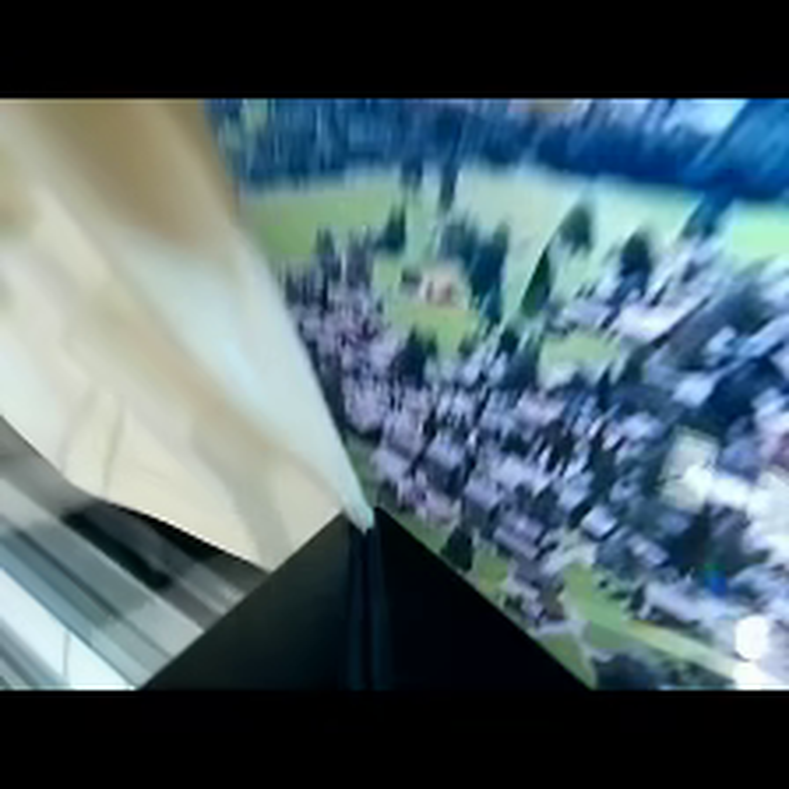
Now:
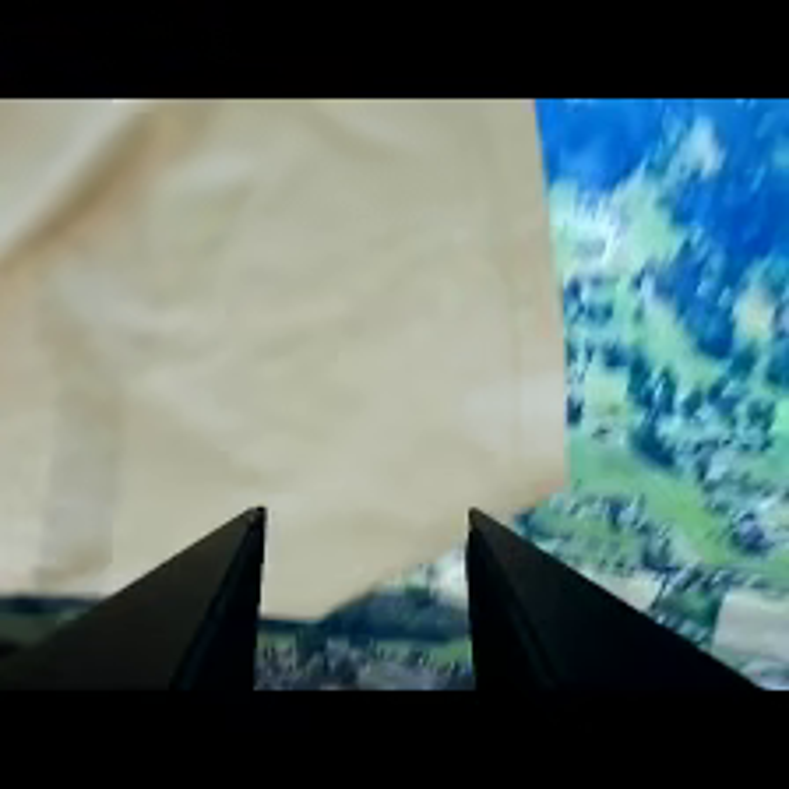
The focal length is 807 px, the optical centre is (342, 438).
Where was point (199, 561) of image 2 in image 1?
on the gripper
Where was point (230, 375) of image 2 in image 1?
out of view
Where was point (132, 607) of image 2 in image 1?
on the gripper
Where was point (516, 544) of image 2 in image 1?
on the gripper
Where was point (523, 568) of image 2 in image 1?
on the gripper
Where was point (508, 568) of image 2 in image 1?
on the gripper
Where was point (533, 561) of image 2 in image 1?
on the gripper
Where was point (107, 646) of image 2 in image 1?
on the gripper
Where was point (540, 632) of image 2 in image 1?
on the gripper
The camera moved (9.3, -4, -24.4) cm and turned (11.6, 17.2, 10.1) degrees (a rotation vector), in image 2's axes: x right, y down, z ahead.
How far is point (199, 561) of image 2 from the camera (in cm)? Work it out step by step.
In image 1: it moves with the camera, so can't triangulate
Depth ≈ 13.6 cm
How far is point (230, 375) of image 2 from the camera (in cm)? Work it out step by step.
In image 1: out of view, so can't triangulate
Depth ≈ 40.2 cm
